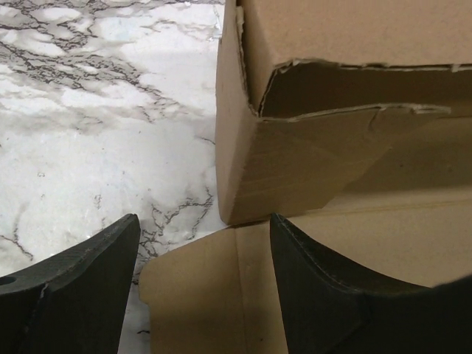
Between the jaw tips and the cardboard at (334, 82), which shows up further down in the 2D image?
The jaw tips.
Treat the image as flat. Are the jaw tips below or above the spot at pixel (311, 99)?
Below.
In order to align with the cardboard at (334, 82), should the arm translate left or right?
Right.
